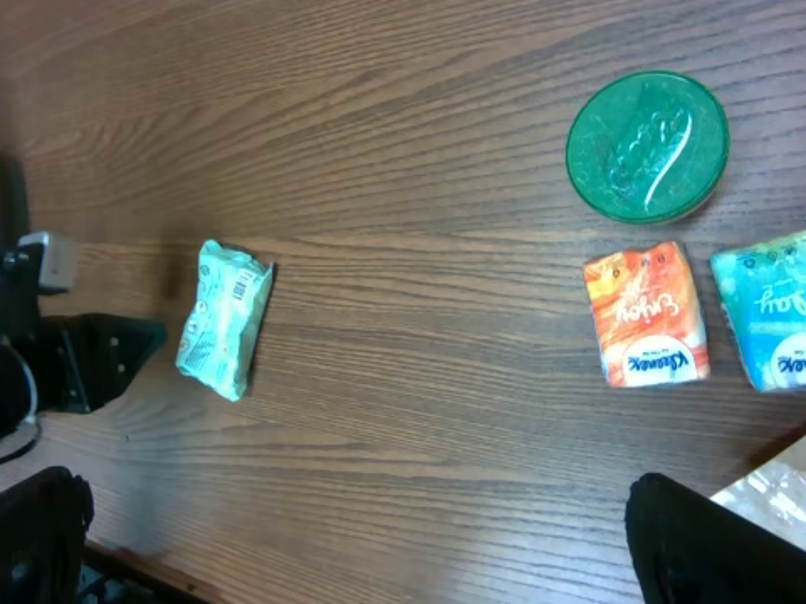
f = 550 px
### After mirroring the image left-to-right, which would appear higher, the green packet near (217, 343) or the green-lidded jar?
the green-lidded jar

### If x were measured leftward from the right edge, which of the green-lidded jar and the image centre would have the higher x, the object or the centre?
the centre

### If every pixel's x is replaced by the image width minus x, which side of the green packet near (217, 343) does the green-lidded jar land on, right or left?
left

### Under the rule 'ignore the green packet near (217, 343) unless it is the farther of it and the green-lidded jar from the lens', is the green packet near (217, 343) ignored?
no

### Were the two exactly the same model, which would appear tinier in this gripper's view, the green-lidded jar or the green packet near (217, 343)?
the green packet

